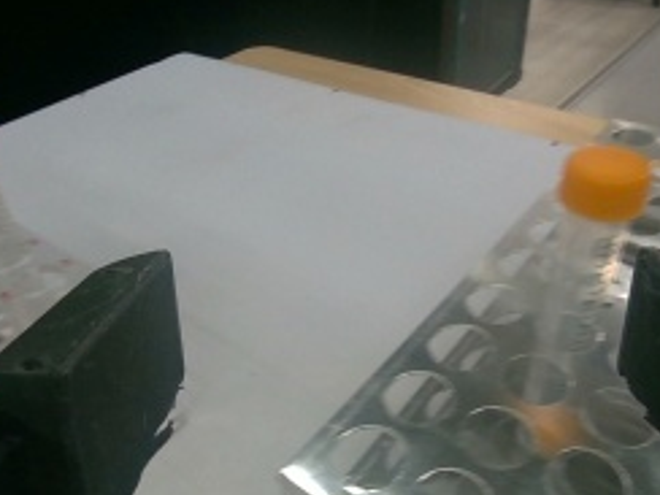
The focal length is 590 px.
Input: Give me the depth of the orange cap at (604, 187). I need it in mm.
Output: 139 mm
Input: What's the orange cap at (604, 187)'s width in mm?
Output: 20 mm
